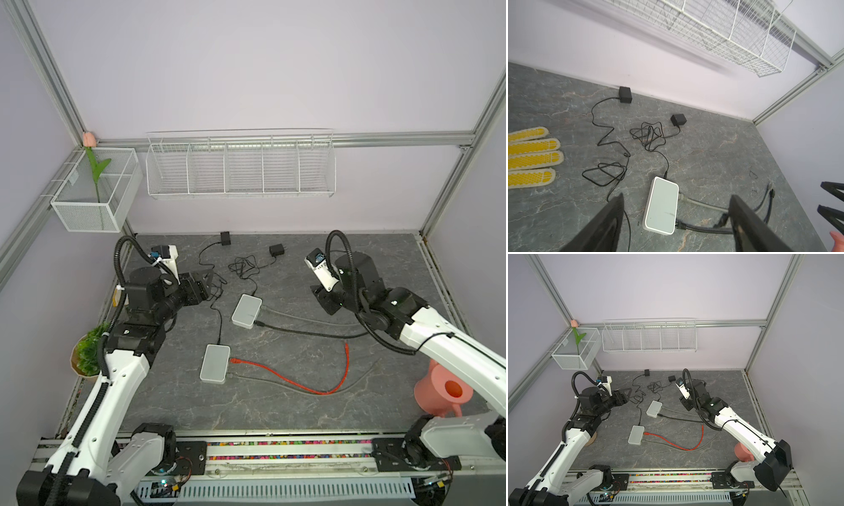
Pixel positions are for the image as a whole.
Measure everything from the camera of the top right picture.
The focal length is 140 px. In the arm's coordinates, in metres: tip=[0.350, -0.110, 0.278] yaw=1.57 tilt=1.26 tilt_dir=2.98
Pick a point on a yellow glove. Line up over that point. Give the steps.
Yellow glove: pixel (512, 157)
Going straight down, the gripper lands at: (609, 246)
Offset right in the picture ≈ -0.212 m
Offset up in the picture ≈ 0.118 m
Picture right, in the arm's axes = (cos(yaw), sin(yaw)) = (cos(1.57), sin(1.57)) = (0.001, 1.000)
Picture up, in the arm's axes = (-sin(yaw), cos(yaw)) = (-1.000, 0.001)
Move = offset right * picture right + offset up * picture up = -0.212 * (0.001, 1.000) + 0.118 * (-1.000, 0.001) = (-0.118, -0.212) m
Goal = tip + move = (0.350, -0.110) + (-0.118, -0.212) = (0.232, -0.322) m
Distance to move = sqrt((-0.118)^2 + (-0.212)^2) = 0.243 m
Lined up already (within 0.02 m)? 0.243 >= 0.02, so no
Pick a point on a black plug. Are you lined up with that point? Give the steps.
Black plug: pixel (679, 224)
Going straight down, the gripper lands at: (609, 246)
Offset right in the picture ≈ 0.150 m
Offset up in the picture ≈ 0.040 m
Picture right, in the arm's axes = (cos(yaw), sin(yaw)) = (cos(1.57), sin(1.57)) = (0.001, 1.000)
Picture up, in the arm's axes = (-sin(yaw), cos(yaw)) = (-1.000, 0.001)
Move = offset right * picture right + offset up * picture up = 0.150 * (0.001, 1.000) + 0.040 * (-1.000, 0.001) = (-0.040, 0.150) m
Goal = tip + move = (0.350, -0.110) + (-0.040, 0.150) = (0.310, 0.040) m
Distance to move = sqrt((-0.040)^2 + 0.150^2) = 0.155 m
Lined up (within 0.02 m)? 0.155 >= 0.02, so no
